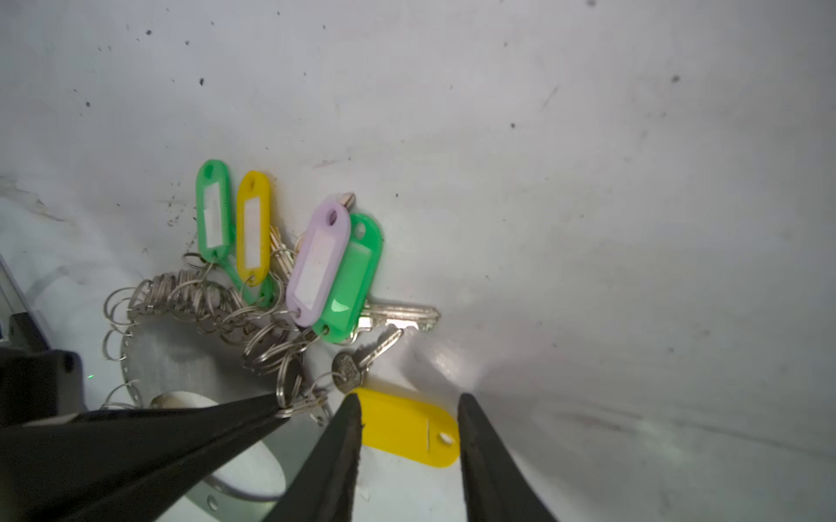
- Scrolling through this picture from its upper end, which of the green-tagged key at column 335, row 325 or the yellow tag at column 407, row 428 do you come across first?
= the green-tagged key
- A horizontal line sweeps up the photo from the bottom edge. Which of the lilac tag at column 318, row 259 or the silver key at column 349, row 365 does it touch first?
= the silver key
